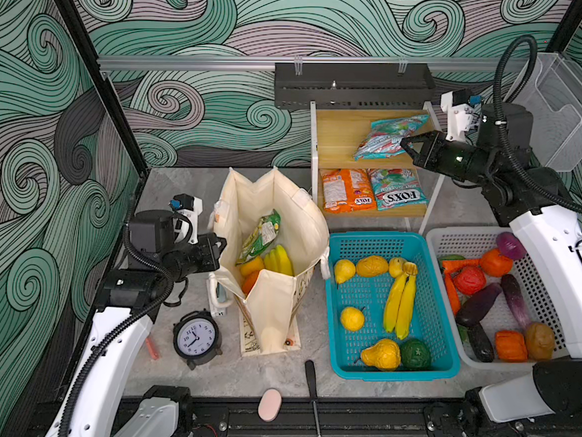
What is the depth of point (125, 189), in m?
1.179
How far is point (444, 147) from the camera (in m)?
0.608
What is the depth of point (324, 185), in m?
0.952
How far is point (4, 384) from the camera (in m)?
0.695
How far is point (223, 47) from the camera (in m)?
0.946
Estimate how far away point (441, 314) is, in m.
0.809
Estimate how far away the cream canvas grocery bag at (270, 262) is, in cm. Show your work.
True size: about 42.8 cm
Edges: (270, 170), (270, 353)
Size in the image = 353 - 170 = 183 px
Focal length: about 360 px
Distance = focal length * true size / size in the image = 360 * 42.8 / 183 = 84.2 cm
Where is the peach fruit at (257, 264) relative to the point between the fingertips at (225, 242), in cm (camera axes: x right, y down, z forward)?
4.6, 7.9, 17.8
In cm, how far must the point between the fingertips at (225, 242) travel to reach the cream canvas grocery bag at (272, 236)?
21.4
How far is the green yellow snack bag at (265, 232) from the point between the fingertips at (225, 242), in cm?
19.3
